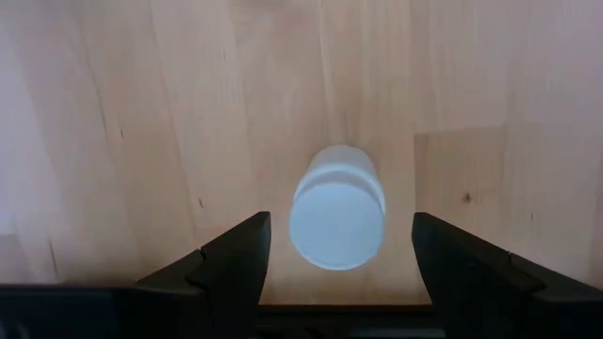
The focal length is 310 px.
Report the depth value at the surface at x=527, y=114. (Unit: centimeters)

About 15.4 cm

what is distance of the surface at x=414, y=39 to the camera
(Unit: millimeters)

About 152 mm

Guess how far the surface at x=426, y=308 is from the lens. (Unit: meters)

About 0.182 m

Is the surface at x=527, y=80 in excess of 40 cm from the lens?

Nope

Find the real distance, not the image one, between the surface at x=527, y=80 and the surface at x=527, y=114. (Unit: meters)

About 0.017 m

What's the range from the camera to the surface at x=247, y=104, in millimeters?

About 169 mm

